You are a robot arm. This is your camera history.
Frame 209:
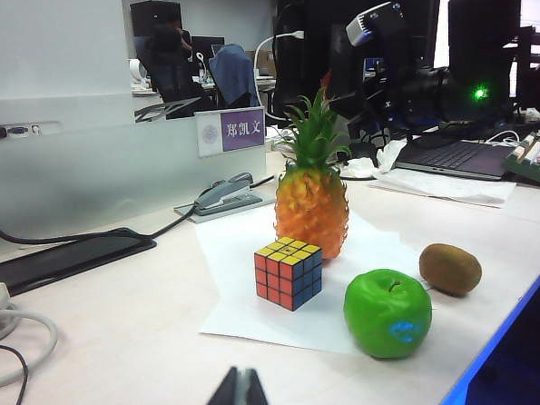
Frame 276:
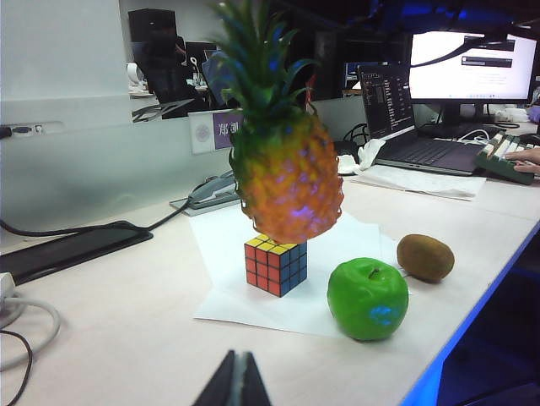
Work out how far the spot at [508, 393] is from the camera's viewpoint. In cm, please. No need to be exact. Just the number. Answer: 112
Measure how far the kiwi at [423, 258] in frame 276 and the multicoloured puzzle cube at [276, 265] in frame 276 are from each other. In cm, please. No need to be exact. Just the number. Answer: 19
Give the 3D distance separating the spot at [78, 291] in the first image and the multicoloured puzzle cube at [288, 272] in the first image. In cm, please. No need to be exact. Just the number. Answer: 27
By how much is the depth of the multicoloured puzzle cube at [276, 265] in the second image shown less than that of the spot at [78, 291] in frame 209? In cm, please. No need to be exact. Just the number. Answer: 7
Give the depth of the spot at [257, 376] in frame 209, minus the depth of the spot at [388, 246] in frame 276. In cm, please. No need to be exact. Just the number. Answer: -22
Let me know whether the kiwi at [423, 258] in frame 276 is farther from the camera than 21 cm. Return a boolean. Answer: True
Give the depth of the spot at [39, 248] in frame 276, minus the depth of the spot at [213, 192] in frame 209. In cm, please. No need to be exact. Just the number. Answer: -17
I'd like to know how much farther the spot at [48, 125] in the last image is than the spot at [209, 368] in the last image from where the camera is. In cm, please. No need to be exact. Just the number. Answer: 38
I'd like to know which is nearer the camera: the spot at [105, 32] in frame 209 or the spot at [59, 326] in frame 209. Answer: spot at [59, 326] in frame 209
